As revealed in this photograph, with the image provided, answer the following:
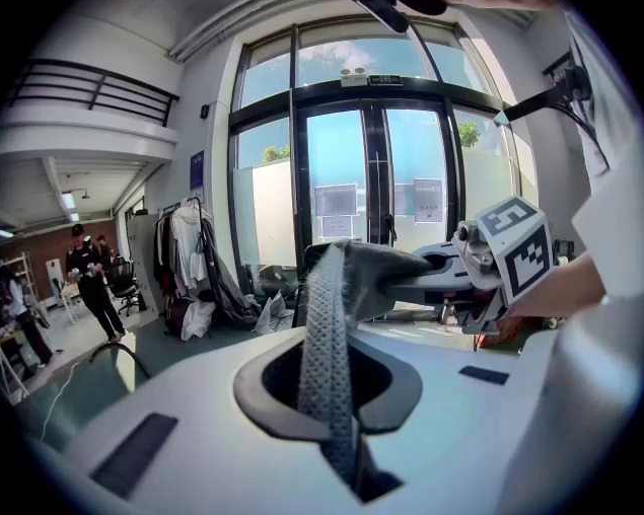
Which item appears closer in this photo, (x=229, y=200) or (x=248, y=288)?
(x=229, y=200)

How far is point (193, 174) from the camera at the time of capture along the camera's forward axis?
147.7 centimetres

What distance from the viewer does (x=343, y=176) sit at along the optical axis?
1428 millimetres

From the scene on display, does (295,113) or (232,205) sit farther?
(232,205)

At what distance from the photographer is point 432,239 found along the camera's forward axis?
1371 mm

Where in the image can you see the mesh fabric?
[328, 333]

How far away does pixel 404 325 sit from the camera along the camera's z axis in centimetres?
155.4

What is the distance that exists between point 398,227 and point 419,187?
0.47 metres

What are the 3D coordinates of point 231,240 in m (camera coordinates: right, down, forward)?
(-1.209, -0.221, 1.870)

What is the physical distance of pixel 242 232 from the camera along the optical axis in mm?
1899

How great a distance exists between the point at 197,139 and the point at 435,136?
2.85 m

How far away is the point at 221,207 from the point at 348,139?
65.53 inches

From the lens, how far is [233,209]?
1807 millimetres

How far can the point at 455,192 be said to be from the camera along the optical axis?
1.19m

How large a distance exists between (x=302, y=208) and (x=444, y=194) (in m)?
1.50

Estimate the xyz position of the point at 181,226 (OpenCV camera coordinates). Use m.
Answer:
(-1.439, -0.309, 1.217)

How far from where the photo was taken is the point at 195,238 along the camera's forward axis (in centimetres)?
136.6

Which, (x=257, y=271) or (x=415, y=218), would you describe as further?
(x=257, y=271)
